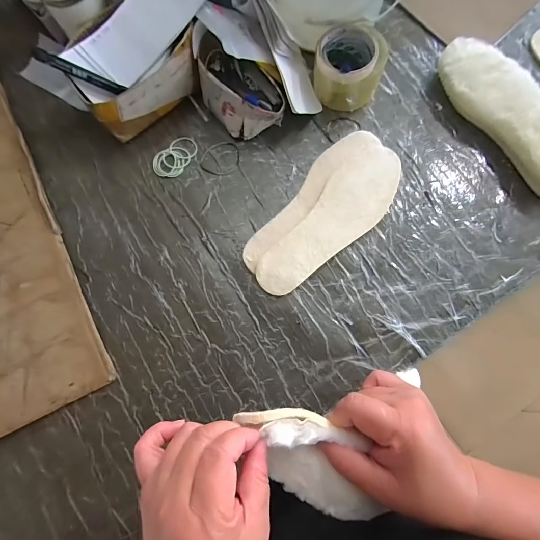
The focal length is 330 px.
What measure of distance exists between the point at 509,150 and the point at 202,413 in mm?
568

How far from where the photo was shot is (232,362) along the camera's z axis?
454 millimetres

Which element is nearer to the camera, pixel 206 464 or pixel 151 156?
pixel 206 464

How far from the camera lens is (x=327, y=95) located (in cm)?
51.4

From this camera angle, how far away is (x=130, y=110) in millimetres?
474

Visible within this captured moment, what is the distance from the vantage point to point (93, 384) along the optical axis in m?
0.452

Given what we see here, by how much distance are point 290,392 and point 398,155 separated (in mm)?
386

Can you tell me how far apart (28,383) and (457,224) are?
64.2cm

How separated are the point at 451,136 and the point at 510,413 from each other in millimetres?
1175

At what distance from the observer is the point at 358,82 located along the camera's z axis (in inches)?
18.25

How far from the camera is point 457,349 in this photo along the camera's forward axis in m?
1.304

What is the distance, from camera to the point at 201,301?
47.6 cm

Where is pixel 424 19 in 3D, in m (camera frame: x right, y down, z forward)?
(0.267, -0.433, 0.567)

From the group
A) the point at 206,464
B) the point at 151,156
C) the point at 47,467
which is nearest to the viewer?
the point at 206,464

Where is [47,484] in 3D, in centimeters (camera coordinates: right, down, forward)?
(-29.0, 28.0, 42.8)

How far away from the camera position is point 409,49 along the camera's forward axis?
21.27 inches

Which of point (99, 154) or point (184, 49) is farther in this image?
point (99, 154)

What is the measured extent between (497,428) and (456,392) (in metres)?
0.168

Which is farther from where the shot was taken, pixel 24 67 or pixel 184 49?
pixel 24 67

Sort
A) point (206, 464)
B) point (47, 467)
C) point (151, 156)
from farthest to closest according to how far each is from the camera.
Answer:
1. point (151, 156)
2. point (47, 467)
3. point (206, 464)

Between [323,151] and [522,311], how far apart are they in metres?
1.136

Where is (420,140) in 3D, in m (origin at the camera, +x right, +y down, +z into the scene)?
(0.233, -0.201, 0.508)

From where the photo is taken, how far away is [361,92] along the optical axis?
19.26 inches
